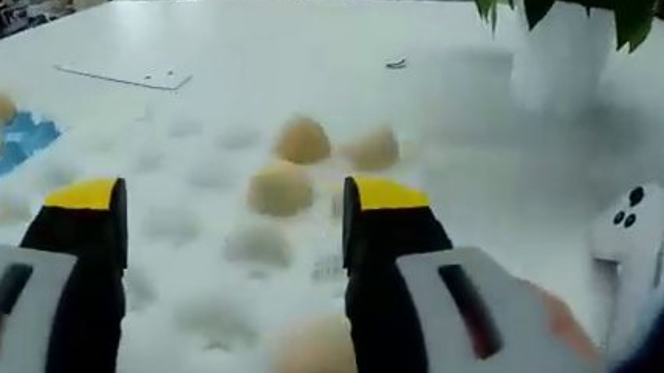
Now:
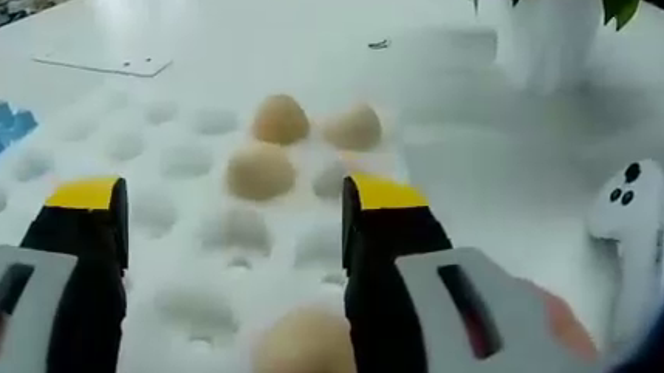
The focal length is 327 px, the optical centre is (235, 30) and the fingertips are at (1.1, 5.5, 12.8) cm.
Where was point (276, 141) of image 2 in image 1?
[297, 160]
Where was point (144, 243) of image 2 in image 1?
[166, 254]
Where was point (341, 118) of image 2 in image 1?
[360, 138]
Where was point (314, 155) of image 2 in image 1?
[334, 174]
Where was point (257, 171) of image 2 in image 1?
[278, 188]
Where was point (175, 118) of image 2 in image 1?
[198, 132]
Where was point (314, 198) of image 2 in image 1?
[333, 216]
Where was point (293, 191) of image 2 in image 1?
[313, 208]
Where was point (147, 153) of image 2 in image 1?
[170, 167]
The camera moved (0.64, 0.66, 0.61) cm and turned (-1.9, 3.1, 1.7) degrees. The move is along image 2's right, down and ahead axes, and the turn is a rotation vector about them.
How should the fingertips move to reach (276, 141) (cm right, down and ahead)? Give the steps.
In image 1: (297, 160)
Lens distortion: small
Without the rotation = (297, 160) rotated by (1.9, -3.1, -1.7) degrees = (282, 145)
Parallax in x = 282 - 276 = 6 px, too small to triangulate
Estimated depth ≈ 21.1 cm
Right of the camera ≈ 2.8 cm
Down from the camera ≈ 7.5 cm
From the fingertips = (right, down, depth) - fingertips = (2.8, 7.5, 21.1) - (1.1, 5.5, 12.8) = (1.7, 2.0, 8.3) cm
Would the fingertips close on that exact spot? no
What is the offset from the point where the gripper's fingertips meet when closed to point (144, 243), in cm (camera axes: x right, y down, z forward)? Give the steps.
In image 1: (166, 254)
Lens distortion: too large to triangulate
Estimated depth ≈ 14.0 cm
Right of the camera ≈ -4.8 cm
Down from the camera ≈ 11.2 cm
From the fingertips = (right, down, depth) - fingertips = (-4.8, 11.2, 14.0) - (1.1, 5.5, 12.8) = (-5.9, 5.7, 1.2) cm
Would the fingertips close on that exact spot? no
